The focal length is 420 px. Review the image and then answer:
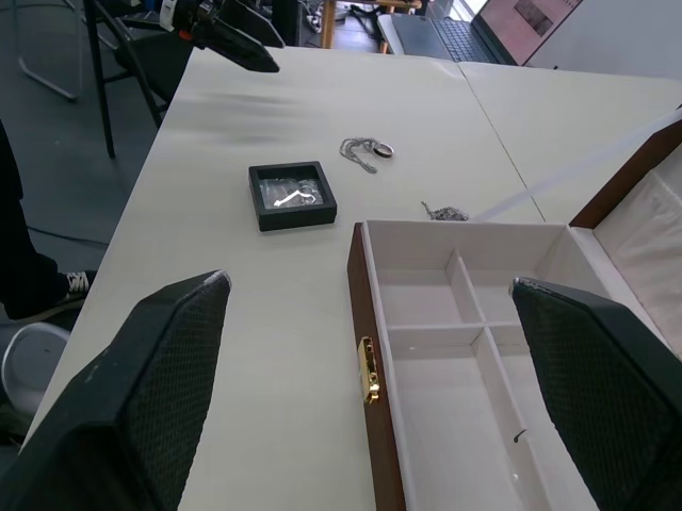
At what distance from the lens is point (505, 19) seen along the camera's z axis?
1107 mm

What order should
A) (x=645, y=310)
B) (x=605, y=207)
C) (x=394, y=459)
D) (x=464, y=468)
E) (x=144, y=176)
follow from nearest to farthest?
(x=394, y=459) < (x=464, y=468) < (x=645, y=310) < (x=605, y=207) < (x=144, y=176)

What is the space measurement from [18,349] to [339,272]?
318mm

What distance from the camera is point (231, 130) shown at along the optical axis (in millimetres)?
458

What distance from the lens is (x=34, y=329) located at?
1.320ft

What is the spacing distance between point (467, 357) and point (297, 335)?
4.71 inches

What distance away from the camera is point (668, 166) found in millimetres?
285

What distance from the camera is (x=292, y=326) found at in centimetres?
30.1

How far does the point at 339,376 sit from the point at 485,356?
9.8 cm

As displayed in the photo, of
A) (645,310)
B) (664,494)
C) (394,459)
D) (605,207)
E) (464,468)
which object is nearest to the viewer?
(664,494)

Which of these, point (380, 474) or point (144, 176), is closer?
point (380, 474)

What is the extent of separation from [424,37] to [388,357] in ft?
3.669

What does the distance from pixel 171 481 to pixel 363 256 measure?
0.745ft

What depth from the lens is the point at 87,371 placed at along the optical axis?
2.39 inches

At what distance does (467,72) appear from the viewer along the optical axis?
2.124ft

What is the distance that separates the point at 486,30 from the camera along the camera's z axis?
47.18 inches

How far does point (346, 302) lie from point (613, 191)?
219 mm

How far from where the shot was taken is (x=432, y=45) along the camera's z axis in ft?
3.587

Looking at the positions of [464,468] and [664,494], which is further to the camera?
[464,468]

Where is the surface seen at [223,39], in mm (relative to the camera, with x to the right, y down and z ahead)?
(-121, -220, 427)

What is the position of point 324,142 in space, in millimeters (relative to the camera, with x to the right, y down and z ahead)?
(-18, -123, 463)

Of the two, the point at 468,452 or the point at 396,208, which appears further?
the point at 396,208

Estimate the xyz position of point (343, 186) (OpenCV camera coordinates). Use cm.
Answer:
(0.3, -6.6, 41.5)
